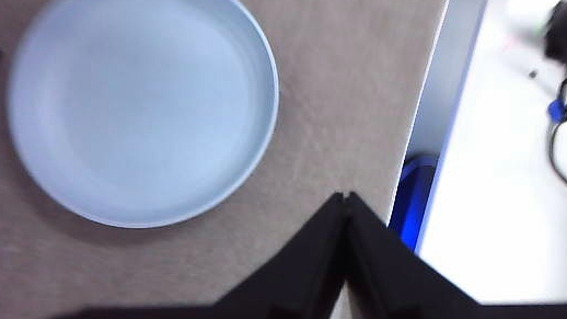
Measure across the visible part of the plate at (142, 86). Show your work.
Actual span ≈ 20.5 cm
Edges: (8, 96), (277, 96)
Span in the image = 277 − 8 = 269 px
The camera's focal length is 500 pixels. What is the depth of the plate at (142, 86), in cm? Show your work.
Depth = focal length × actual span / span in the image = 500 × 20.5 / 269 = 38.1 cm
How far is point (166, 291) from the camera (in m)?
0.383
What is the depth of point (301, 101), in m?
0.415
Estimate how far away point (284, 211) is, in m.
0.399
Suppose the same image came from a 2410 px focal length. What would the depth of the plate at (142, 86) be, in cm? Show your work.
Depth = focal length × actual span / span in the image = 2410 × 20.5 / 269 = 183.7 cm
